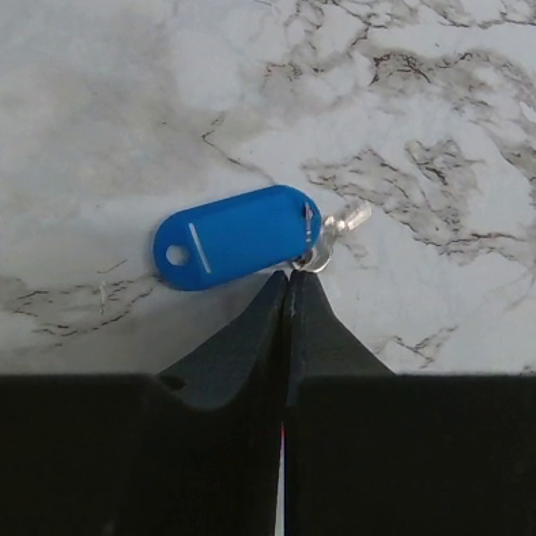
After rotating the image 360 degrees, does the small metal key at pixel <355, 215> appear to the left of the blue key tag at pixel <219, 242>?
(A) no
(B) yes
(A) no
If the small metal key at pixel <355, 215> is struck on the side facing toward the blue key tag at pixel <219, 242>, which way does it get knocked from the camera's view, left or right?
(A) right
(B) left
(A) right
